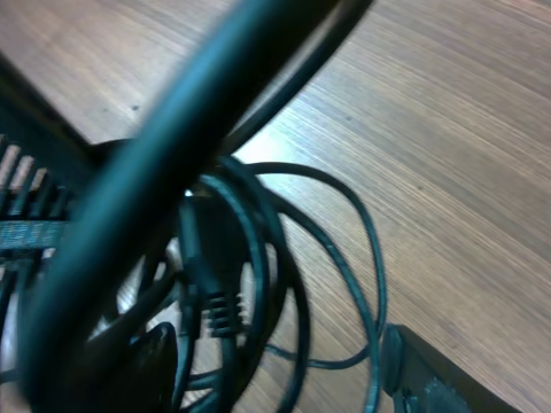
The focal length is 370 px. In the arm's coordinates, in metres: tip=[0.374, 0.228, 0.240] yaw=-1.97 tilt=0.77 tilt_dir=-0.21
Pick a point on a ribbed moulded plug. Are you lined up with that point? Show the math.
Ribbed moulded plug: at (222, 304)
Where the gripper would land, going straight down: (334, 336)
Gap right in the picture ≈ -0.018 m
Gap up in the picture ≈ 0.010 m
Picture right, in the arm's axes = (cos(yaw), sin(yaw)) = (cos(-1.97), sin(-1.97)) = (-0.389, -0.921)
Picture up, in the arm's axes = (-sin(yaw), cos(yaw)) = (0.921, -0.389)
Move = gap right × picture right + gap up × picture up = -0.018 × (-0.389, -0.921) + 0.010 × (0.921, -0.389) = (0.016, 0.013) m
Goal = tip + move = (0.374, 0.228) + (0.016, 0.013) = (0.390, 0.241) m
Distance to move = √(0.016² + 0.013²) = 0.021 m
Lined up (within 0.02 m)? 0.021 ≥ 0.02, so no
